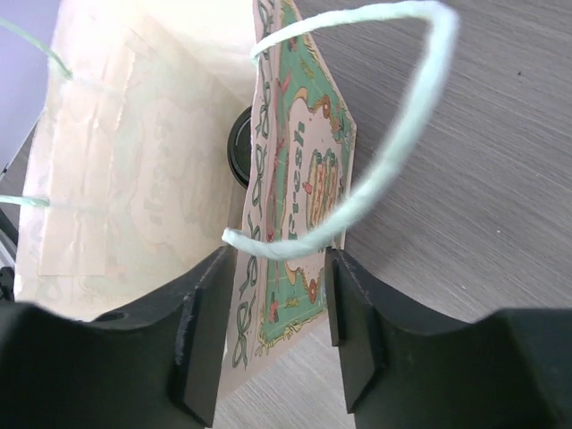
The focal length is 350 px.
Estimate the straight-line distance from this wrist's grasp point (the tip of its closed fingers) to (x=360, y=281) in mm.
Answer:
52

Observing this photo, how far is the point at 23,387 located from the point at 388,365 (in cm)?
5.8

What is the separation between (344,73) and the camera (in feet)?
1.366

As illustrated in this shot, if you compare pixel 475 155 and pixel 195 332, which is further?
pixel 475 155

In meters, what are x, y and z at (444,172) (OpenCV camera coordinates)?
(0.164, -0.044, 0.363)

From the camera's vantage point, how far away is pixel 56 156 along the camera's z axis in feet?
0.771

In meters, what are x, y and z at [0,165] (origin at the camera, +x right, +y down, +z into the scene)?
(-0.528, -0.089, 0.637)

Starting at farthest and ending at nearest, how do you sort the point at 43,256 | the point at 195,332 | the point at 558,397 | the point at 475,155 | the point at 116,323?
the point at 475,155, the point at 43,256, the point at 195,332, the point at 116,323, the point at 558,397

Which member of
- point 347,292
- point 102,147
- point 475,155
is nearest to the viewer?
point 347,292

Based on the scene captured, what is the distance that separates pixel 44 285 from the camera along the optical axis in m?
0.232

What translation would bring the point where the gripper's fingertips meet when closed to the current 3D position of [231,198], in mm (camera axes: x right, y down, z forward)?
(-66, -37, 283)

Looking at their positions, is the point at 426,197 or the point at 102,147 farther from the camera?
the point at 426,197

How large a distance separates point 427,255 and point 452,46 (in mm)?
228

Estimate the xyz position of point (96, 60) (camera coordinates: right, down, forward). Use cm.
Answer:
(-13.6, -10.9, 24.6)

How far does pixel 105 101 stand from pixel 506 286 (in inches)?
15.11

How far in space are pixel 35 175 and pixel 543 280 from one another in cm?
42.4

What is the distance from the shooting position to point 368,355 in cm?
8.2

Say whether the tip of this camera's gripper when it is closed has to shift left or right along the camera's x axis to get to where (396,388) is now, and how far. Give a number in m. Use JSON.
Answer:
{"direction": "right", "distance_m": 0.023}

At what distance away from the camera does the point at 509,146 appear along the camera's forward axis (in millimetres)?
345

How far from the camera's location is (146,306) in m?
0.083

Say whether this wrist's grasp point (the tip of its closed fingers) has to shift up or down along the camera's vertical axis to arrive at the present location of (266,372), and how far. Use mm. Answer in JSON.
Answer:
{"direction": "down", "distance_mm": 164}

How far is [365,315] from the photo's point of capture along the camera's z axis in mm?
84

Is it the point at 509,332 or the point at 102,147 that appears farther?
the point at 102,147

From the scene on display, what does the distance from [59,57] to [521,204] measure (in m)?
0.402

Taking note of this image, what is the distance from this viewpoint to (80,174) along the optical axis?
25.1 centimetres

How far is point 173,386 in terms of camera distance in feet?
0.240

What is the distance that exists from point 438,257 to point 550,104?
0.184 metres
